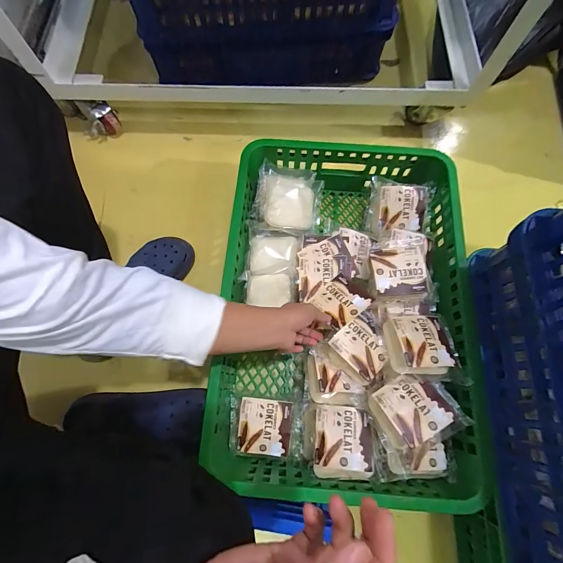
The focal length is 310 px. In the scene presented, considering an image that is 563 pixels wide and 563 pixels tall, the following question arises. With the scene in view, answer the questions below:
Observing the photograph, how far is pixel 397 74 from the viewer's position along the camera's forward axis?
927 millimetres

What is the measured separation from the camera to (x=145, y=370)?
624 millimetres

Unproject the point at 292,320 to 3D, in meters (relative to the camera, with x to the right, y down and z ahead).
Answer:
(0.015, 0.056, 0.444)

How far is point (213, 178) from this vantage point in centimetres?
78.4

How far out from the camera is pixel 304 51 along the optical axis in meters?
0.768

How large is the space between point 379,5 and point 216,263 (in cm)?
66.6

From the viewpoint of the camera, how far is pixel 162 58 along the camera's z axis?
75.7 centimetres

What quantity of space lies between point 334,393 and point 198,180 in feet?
1.948

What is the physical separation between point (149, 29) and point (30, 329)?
749mm

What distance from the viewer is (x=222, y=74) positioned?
80.9cm

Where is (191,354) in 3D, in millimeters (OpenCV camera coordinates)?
(-102, 82, 354)

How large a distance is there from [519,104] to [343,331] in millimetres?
794

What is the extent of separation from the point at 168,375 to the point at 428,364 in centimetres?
47.9

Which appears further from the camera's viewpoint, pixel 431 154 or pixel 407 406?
pixel 431 154

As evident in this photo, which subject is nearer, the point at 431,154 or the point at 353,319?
the point at 353,319

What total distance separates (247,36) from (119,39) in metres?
0.511

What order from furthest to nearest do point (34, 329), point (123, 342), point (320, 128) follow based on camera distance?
point (320, 128)
point (123, 342)
point (34, 329)

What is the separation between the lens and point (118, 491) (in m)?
0.397

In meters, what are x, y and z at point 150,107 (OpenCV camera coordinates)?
(-0.339, -0.451, 0.810)

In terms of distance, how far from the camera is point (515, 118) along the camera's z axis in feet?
2.680

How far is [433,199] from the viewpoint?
2.133 feet

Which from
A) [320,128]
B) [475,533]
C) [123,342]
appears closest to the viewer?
[123,342]

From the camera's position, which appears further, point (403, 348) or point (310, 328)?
point (310, 328)
